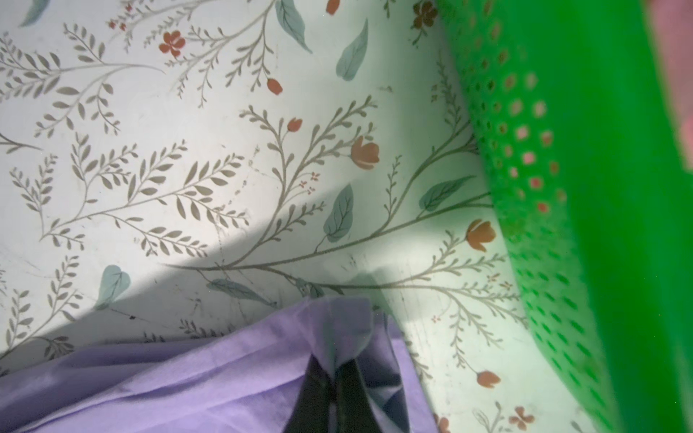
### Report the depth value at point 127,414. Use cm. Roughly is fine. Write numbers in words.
Fourteen centimetres.

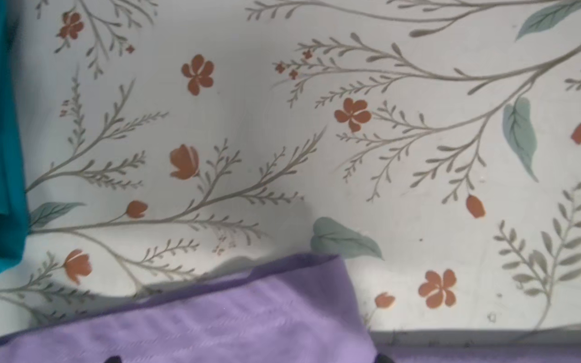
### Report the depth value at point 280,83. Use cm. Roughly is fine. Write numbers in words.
Fifteen centimetres.

